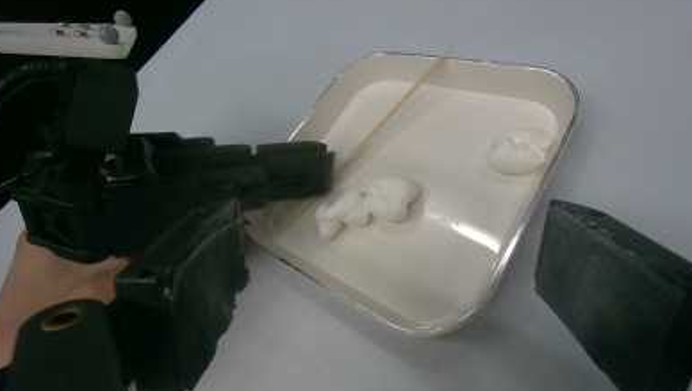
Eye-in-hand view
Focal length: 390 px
What's the distance to the point at (343, 111) from the camera position?
=> It's about 26.8 cm away.
Please report the distance between the lens and the point at (332, 97).
=> I'd say 26.3 cm.
Which one is closer up, the point at (666, 11) or the point at (373, 311)?
=> Looks like the point at (373, 311).
Tell me the distance from the viewpoint to the point at (432, 104).
=> It's about 23.9 cm away.
Find the depth of the point at (428, 263).
=> 18.4 cm from the camera.
